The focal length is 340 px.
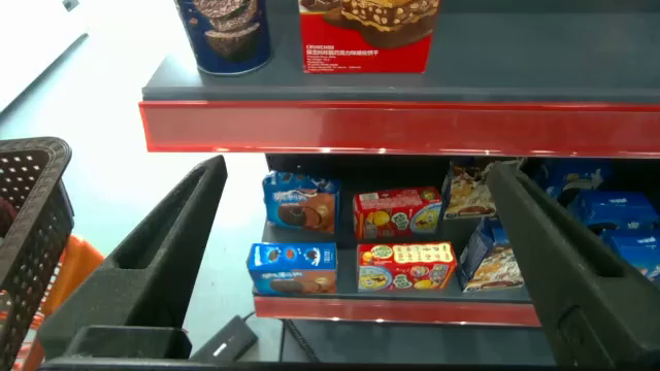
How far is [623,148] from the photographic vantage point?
25.7cm

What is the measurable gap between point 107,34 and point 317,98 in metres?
2.706

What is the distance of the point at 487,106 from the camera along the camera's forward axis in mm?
249

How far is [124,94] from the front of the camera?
1.889 meters

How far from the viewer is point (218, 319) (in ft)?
3.457

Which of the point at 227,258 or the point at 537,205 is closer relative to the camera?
the point at 537,205

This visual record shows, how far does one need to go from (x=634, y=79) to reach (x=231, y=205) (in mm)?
1248

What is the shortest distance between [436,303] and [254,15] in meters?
0.504

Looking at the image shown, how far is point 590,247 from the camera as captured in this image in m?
0.088

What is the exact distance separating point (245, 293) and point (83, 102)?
156.6 cm

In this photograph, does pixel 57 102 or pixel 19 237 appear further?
pixel 57 102

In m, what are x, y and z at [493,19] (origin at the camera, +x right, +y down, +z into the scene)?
(0.158, -0.168, 0.328)

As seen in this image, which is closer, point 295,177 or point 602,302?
point 602,302

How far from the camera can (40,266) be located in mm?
288

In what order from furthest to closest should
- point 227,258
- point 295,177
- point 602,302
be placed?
point 227,258
point 295,177
point 602,302

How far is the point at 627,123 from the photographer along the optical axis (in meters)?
0.247

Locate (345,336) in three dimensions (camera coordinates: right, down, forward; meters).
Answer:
(0.042, 0.396, 0.923)

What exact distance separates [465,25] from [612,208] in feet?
1.389

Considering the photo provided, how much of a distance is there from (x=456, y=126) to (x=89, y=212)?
159.0 cm

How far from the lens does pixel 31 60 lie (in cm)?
198.2

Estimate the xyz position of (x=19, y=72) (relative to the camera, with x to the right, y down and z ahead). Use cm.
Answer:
(-177.4, -67.6, 191.5)

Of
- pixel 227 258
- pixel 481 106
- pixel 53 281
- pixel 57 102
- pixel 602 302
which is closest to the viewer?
pixel 602 302

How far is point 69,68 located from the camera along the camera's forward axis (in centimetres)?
205.3
